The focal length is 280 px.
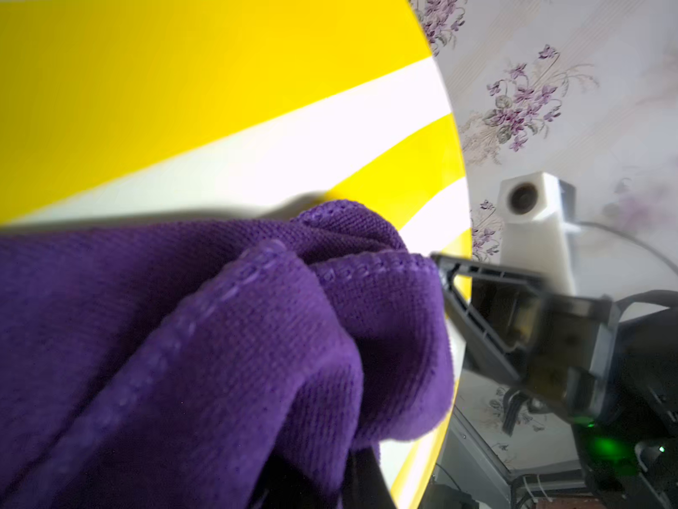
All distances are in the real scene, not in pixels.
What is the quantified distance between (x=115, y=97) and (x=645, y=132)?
633 mm

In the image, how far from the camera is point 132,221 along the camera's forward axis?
0.200 feet

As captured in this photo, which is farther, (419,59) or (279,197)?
(419,59)

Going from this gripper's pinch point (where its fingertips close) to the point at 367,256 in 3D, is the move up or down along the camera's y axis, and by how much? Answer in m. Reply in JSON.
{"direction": "up", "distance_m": 0.049}

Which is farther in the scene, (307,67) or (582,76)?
(582,76)

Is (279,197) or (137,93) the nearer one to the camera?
(137,93)

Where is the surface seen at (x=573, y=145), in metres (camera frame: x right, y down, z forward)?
(0.382, -0.167, 0.472)

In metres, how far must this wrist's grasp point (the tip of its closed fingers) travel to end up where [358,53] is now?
0.116

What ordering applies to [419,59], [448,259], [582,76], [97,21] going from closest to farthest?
[97,21]
[419,59]
[448,259]
[582,76]

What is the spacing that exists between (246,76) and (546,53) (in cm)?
57.6

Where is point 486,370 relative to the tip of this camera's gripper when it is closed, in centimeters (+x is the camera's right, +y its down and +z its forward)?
(9.3, 1.8, 8.3)

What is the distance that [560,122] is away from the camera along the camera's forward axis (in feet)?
1.542

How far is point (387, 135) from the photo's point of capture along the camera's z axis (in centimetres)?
11.8

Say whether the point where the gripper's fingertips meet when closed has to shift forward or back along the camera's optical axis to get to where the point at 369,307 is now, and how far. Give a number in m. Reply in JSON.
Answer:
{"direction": "back", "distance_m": 0.021}

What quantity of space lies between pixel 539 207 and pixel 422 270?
0.591 feet

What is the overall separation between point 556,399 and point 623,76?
1.658 feet

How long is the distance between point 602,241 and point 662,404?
0.398 meters

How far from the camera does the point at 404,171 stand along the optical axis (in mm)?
130

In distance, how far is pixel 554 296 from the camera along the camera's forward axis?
17.7cm

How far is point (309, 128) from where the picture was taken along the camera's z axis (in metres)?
0.088

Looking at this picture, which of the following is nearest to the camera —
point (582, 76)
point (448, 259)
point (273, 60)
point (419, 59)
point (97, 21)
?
point (97, 21)

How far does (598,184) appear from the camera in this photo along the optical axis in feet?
1.548

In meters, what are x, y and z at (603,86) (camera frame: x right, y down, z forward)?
(0.395, -0.235, 0.433)

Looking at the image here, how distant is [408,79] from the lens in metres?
0.122

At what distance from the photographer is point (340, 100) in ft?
0.317

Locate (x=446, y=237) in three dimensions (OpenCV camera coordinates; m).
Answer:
(0.060, -0.009, 0.162)

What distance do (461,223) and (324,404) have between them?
138 mm
